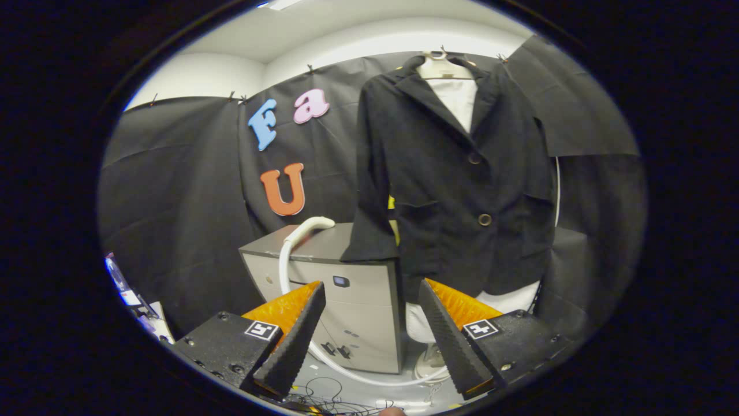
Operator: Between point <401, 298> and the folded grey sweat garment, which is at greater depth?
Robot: I don't see any folded grey sweat garment in this image.
Operator: How far into the scene is point <484, 313>, counting from the camera?
Robot: 0.082 m
Operator: How far is point <393, 320> from me, looking through this camera?
Robot: 0.435 m
Operator: Estimate the distance from the camera to the black jacket.
Robot: 0.309 m
